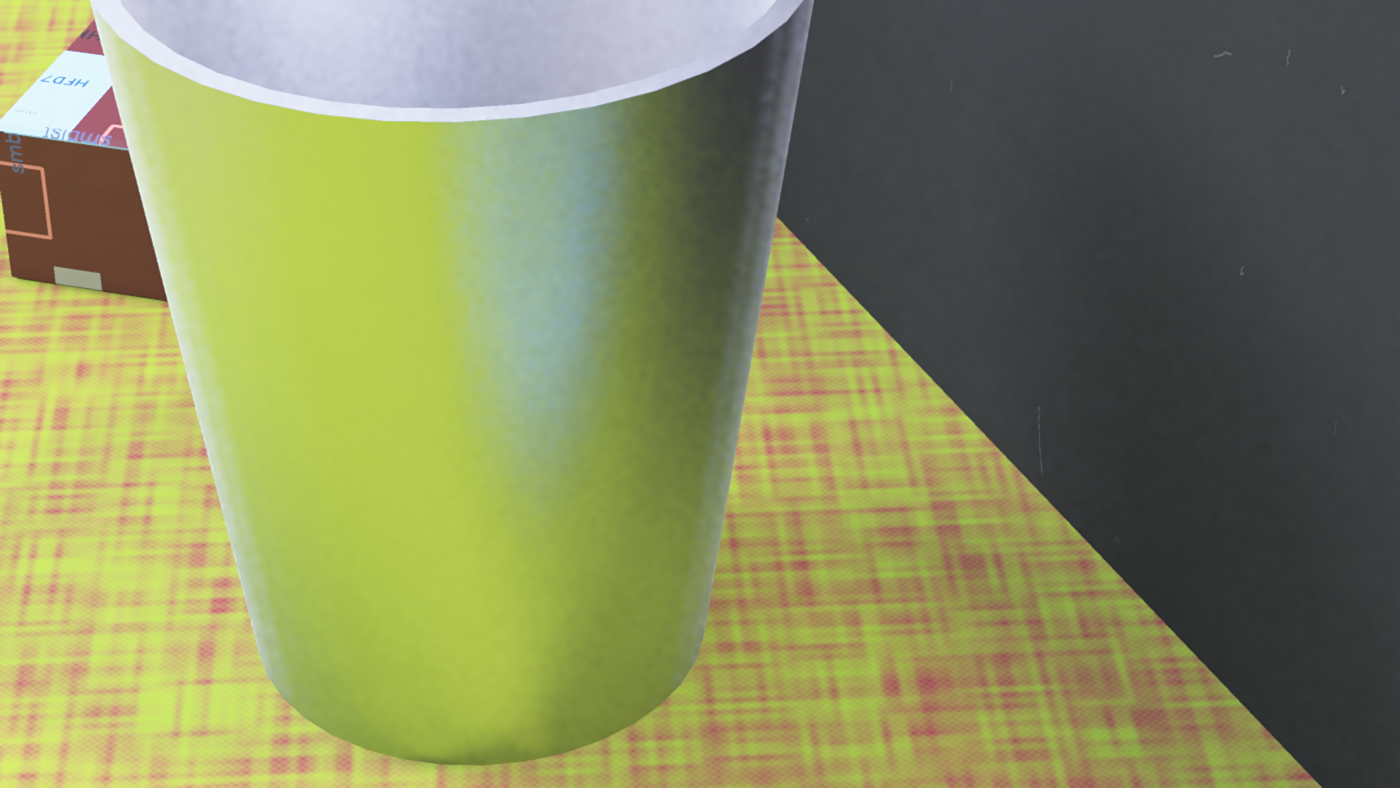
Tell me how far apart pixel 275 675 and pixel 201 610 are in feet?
0.07

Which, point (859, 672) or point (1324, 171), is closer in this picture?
point (1324, 171)

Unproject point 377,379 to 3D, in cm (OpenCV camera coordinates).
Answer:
(-3.8, -0.2, 37.6)

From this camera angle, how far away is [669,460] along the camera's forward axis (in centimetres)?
39.8

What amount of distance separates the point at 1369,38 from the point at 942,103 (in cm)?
11.1

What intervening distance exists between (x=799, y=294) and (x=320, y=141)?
0.565ft

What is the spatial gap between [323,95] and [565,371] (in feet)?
0.25

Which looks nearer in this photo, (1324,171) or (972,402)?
(1324,171)

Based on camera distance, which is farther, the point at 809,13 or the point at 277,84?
the point at 277,84

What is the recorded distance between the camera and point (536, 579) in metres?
0.40

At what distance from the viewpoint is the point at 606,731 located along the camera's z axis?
423 mm

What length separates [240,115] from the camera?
357 mm

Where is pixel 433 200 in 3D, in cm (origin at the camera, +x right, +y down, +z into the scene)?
(-3.0, -2.2, 35.8)

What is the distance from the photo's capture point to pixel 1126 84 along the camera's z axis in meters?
0.42

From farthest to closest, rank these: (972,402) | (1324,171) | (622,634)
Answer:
(972,402)
(622,634)
(1324,171)

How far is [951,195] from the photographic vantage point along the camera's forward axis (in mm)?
475

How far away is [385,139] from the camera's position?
1.157ft

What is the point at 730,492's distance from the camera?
471 mm

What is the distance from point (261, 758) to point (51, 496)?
70 mm

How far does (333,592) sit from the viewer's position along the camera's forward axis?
1.325ft

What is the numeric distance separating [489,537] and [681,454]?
27 mm

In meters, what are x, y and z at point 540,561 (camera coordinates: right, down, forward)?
(-0.020, 0.021, 0.397)

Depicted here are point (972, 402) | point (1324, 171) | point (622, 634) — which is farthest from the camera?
point (972, 402)
